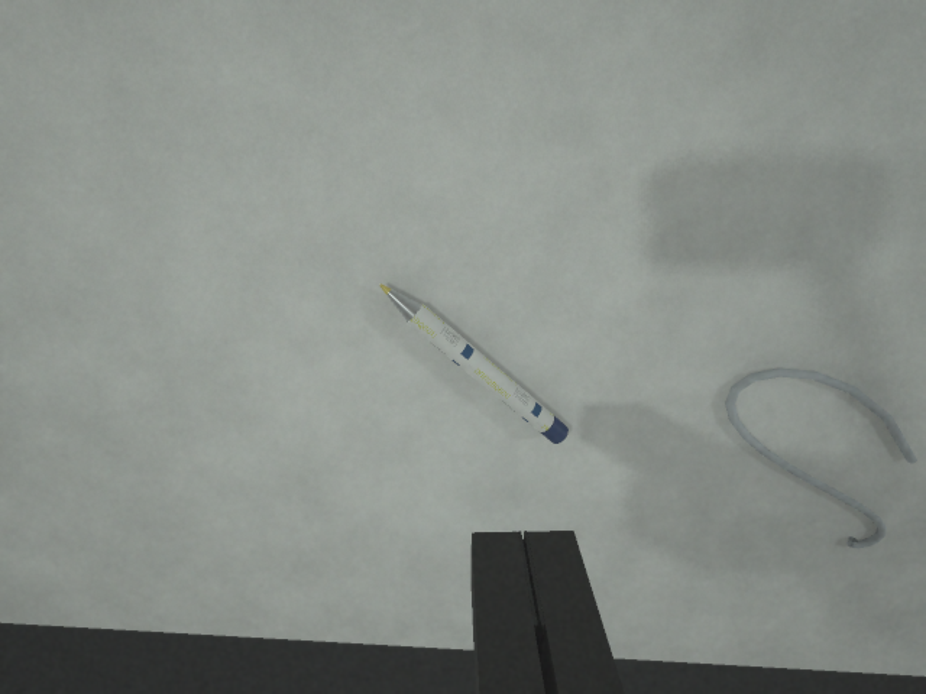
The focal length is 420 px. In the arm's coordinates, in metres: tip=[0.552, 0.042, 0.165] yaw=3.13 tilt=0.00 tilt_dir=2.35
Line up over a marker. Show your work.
Marker: at (478, 366)
Where the gripper would land: (488, 364)
Error right in the picture ≈ -0.006 m
Error up in the picture ≈ 0.001 m
Picture right, in the arm's axes = (cos(yaw), sin(yaw)) = (cos(3.13), sin(3.13)) = (-1.000, 0.012)
Picture up, in the arm's axes = (-sin(yaw), cos(yaw)) = (-0.012, -1.000)
Move = error right · picture right + error up · picture up = -0.006 · (-1.000, 0.012) + 0.001 · (-0.012, -1.000) = (0.006, -0.001) m
Target = tip + move = (0.552, 0.042) + (0.006, -0.001) = (0.558, 0.041) m
Length of the move = √(0.006² + (-0.001)²) = 0.006 m
Lined up before the move (within 0.02 m)? 0.006 < 0.02, so yes
